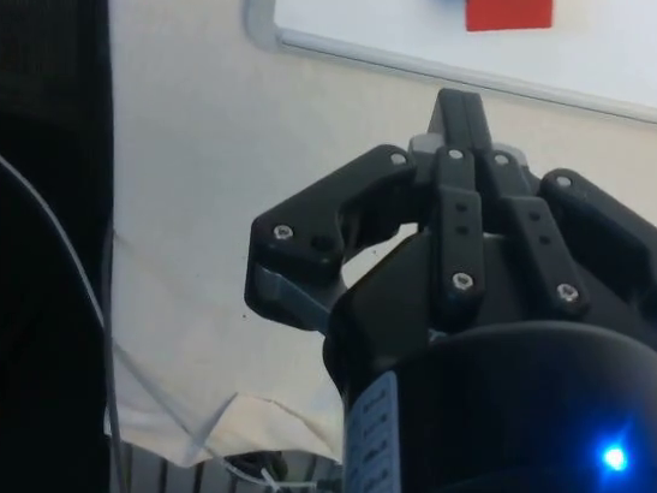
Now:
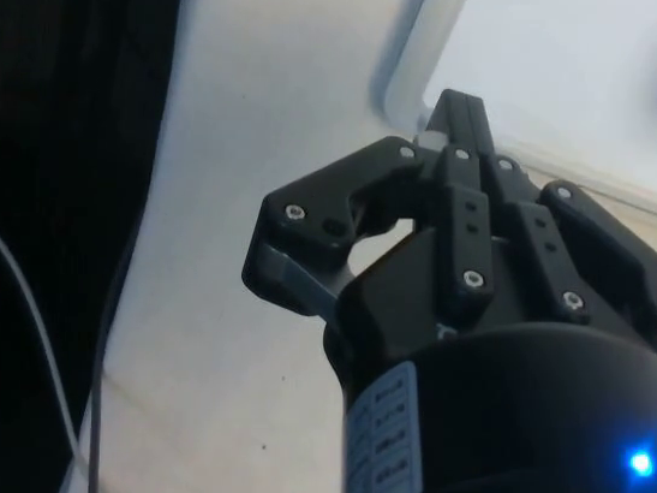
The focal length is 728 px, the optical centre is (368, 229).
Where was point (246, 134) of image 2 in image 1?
[164, 65]
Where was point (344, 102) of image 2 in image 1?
[223, 32]
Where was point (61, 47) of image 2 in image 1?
[86, 49]
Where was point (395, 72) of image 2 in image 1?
[250, 4]
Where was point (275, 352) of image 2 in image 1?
[228, 234]
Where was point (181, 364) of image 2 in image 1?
[164, 253]
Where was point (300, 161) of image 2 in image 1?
[206, 80]
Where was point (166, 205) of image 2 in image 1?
[123, 128]
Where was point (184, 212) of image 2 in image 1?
[137, 131]
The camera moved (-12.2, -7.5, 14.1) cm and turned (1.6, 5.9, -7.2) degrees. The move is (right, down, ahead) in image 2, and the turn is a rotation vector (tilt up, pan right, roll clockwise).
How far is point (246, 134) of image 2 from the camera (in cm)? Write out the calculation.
In image 1: (164, 65)
Lens distortion: small
Corrected for the turn = (164, 65) rotated by (-1.6, -5.9, 7.2) degrees = (104, 51)
Parallax in x = 104 - 246 = -142 px
Pixels from centre = 104 - 368 = -264 px
Depth = (focal length * move right - pixels from centre * move ahead) / parallax = (728 * (-12.2) - (-264) * 14.1) / (-142) = (-8881.6 - (-3722.4)) / (-142) = -5159.2 / (-142) = 36.3 cm
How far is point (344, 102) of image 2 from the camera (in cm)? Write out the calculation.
In image 1: (223, 32)
Lens distortion: small
Corrected for the turn = (223, 32) rotated by (-1.6, -5.9, 7.2) degrees = (170, 27)
Parallax in x = 170 - 344 = -174 px
Pixels from centre = 170 - 368 = -198 px
Depth = (focal length * move right - pixels from centre * move ahead) / parallax = (728 * (-12.2) - (-198) * 14.1) / (-174) = (-8881.6 - (-2791.8)) / (-174) = -6089.8 / (-174) = 35.0 cm
